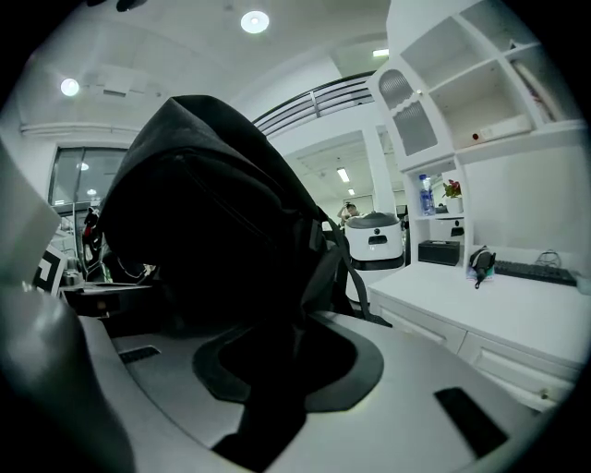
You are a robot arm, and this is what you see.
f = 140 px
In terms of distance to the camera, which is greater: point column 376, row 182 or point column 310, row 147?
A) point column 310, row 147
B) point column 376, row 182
A)
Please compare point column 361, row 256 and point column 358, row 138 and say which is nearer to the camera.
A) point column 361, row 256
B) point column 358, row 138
A)
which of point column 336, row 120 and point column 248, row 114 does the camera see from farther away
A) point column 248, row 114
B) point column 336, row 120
A)
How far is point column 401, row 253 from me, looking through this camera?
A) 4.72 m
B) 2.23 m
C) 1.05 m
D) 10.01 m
C)
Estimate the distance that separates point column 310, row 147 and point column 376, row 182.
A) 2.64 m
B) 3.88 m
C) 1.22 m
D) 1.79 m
C)
